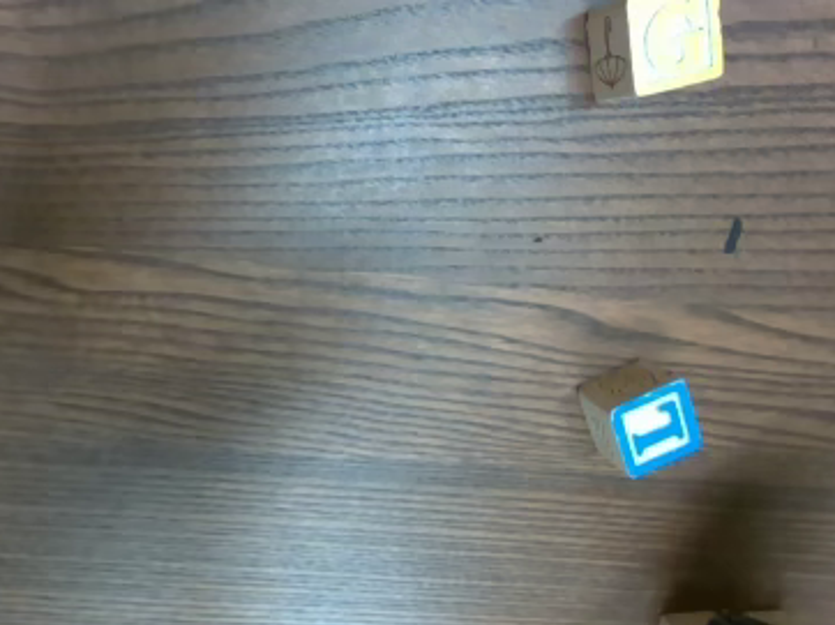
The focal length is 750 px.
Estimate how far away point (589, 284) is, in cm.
28.6
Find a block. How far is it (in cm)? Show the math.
Position in the image: (653, 38)
Edge pixels: (588, 54), (721, 37)
Apparent size = √((721 − 588)² + (54 − 37)²) = 134 px
Physical size ≈ 4.1 cm
Distance from the camera = focal length × physical size / apparent size = 750 × 4.1 / 134 = 22.9 cm
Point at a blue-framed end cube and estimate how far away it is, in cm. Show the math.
Position in the image: (653, 423)
Edge pixels: (619, 445), (696, 412)
Apparent size = √((696 − 619)² + (445 − 412)²) = 84 px
Physical size ≈ 3.1 cm
Distance from the camera = focal length × physical size / apparent size = 750 × 3.1 / 84 = 27.7 cm
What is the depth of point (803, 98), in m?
0.274
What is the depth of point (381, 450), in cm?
29.9
